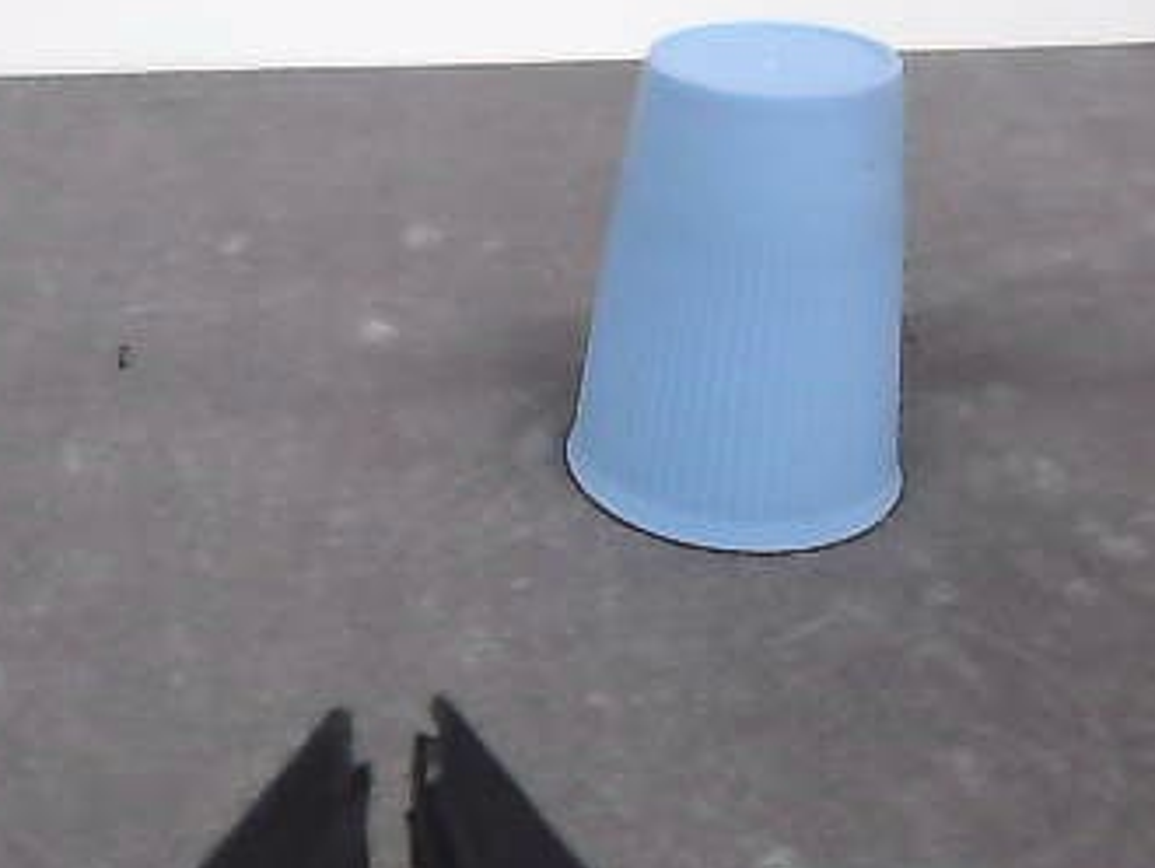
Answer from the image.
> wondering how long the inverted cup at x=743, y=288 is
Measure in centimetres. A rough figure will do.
13 centimetres.
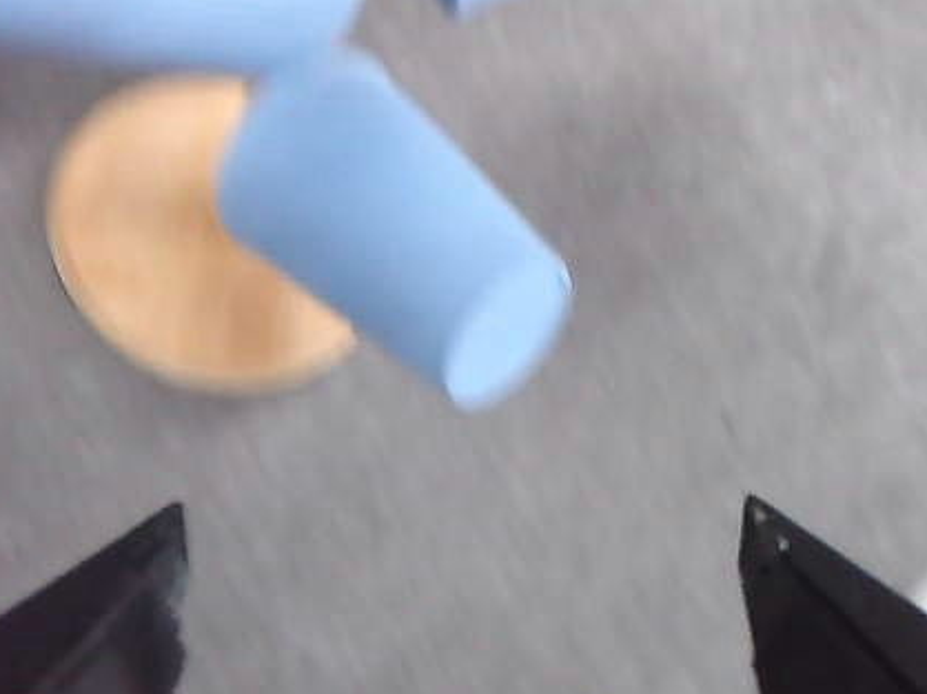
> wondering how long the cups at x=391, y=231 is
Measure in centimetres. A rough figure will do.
13 centimetres.
